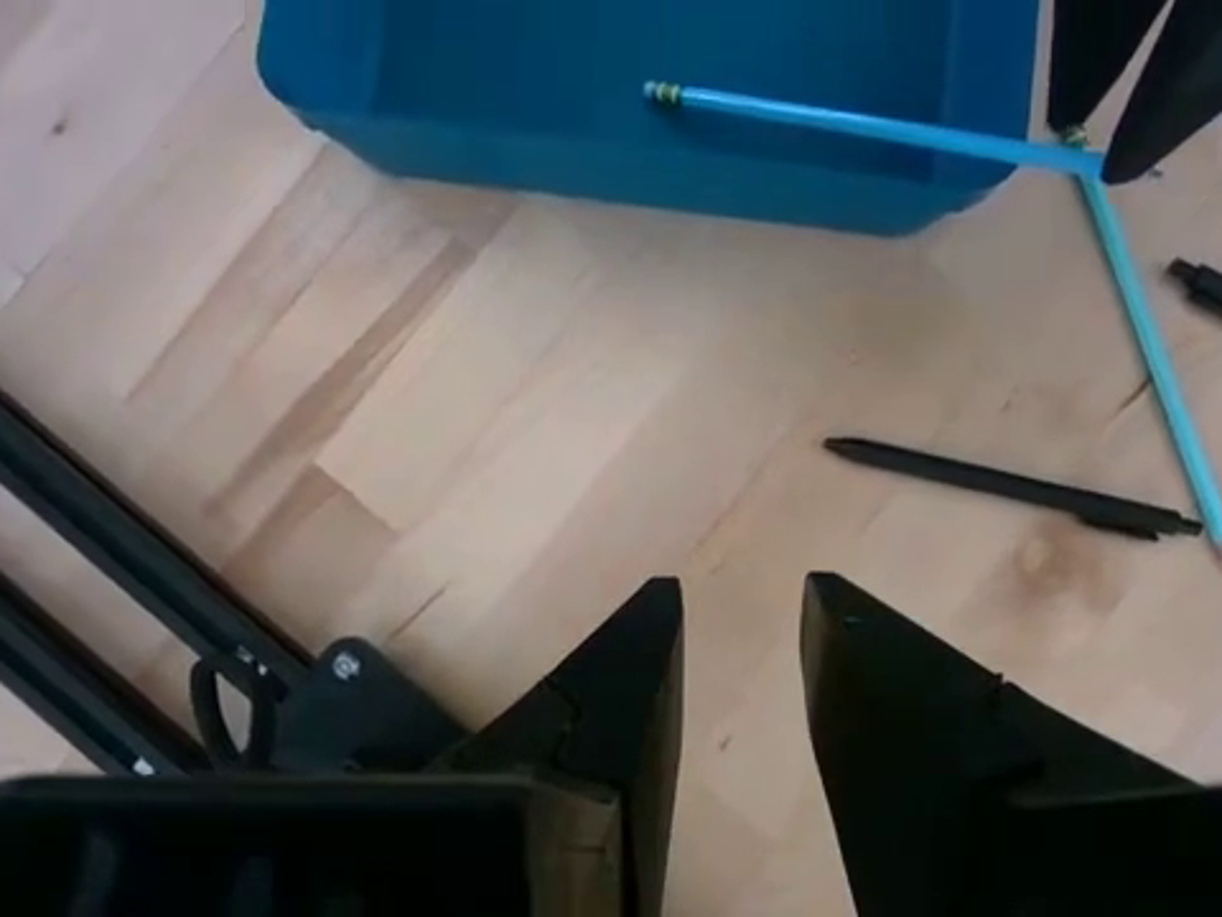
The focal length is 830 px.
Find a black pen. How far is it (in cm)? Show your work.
Position in the image: (1139, 520)
Opposite edges: (825, 448), (1197, 533)
Apparent size = sqrt((1197 - 825)**2 + (533 - 448)**2) = 382 px
Actual size ~ 14.6 cm
Distance from the camera = focal length * actual size / apparent size = 830 * 14.6 / 382 = 31.7 cm
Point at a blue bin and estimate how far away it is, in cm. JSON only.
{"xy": [472, 90], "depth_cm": 33.8}
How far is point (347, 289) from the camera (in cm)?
33.5
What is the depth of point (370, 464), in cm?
33.1
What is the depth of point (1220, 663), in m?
0.31
